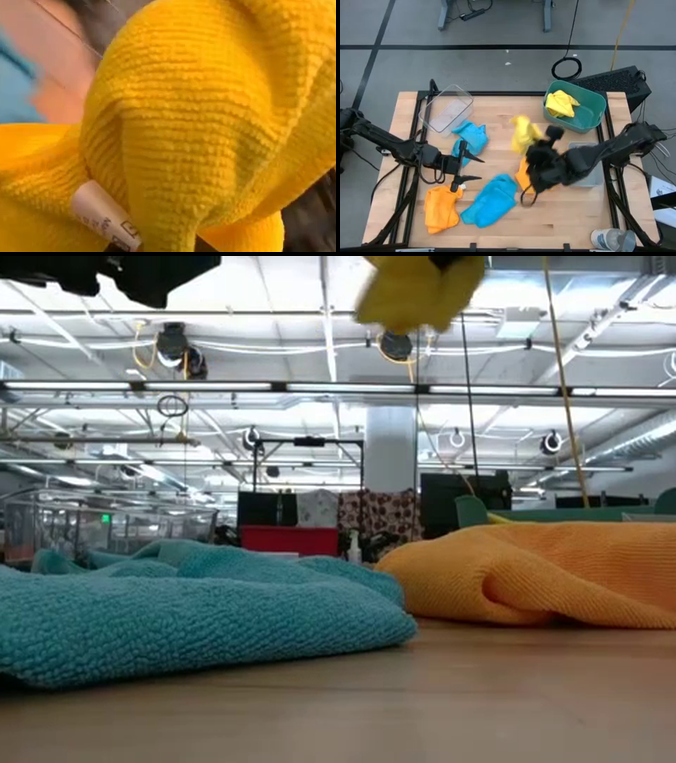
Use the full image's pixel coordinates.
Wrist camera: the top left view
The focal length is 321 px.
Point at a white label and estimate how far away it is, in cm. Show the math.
Location: (102, 218)
Opposite edges: (77, 190), (138, 251)
Apparent size = sqrt((138 - 77)^2 + (251 - 190)^2) = 86 px
Physical size: about 2.3 cm
Depth = focal length * physical size / apparent size = 321 * 2.3 / 86 = 8.6 cm
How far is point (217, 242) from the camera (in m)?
0.10
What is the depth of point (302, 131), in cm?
7.9
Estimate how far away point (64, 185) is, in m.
0.09
